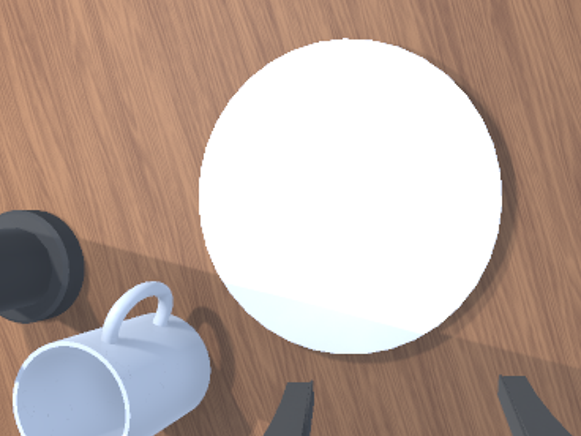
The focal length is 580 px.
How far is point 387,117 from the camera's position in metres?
0.40

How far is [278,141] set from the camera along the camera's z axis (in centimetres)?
42.6

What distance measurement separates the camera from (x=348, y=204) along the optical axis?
0.41m

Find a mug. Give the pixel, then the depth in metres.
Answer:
(87, 397), 0.447 metres

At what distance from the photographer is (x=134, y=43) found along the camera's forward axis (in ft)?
1.54

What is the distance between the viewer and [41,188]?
19.87 inches

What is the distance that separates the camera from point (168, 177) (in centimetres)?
46.4

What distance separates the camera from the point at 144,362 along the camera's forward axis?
391mm

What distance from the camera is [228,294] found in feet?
1.47

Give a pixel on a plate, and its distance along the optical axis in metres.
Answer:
[349,196], 0.409 metres
